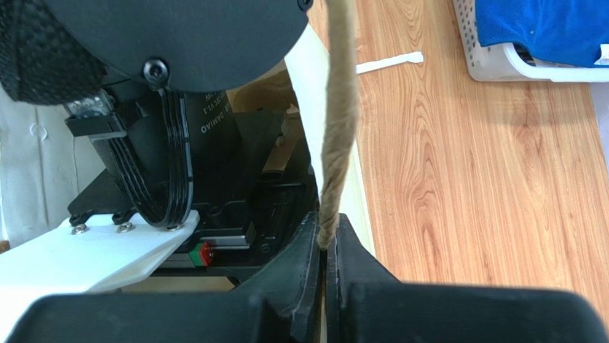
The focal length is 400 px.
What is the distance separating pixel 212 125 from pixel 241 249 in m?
0.049

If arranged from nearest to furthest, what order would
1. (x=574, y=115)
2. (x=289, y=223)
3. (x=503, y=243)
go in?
(x=289, y=223)
(x=503, y=243)
(x=574, y=115)

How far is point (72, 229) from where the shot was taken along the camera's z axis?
15.3cm

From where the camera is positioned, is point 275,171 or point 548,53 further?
point 548,53

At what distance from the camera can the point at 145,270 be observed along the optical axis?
0.411 feet

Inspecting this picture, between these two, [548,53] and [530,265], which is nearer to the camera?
[548,53]

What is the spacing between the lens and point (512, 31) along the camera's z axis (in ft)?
1.364

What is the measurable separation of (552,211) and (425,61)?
0.901ft

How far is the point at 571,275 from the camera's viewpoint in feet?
1.713

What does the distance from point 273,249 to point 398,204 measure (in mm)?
342

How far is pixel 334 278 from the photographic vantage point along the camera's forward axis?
0.085 metres

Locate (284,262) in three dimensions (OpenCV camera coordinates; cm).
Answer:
(-0.5, 2.2, 9.6)

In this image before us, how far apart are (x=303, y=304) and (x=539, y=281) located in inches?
21.63

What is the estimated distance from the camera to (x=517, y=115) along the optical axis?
1.803 feet

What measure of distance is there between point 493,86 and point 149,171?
527mm

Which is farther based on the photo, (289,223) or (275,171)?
(275,171)

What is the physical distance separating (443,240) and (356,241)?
1.308 feet

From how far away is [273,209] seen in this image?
16.1 cm

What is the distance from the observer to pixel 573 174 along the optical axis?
56.1 centimetres

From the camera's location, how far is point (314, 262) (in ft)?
0.317

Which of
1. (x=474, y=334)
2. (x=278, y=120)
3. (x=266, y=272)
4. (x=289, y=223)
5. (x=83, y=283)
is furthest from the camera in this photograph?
(x=278, y=120)

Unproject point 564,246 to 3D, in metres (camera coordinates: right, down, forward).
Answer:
(0.362, 0.105, 0.528)

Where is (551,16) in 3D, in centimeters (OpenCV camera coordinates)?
(29.1, -18.2, 45.2)
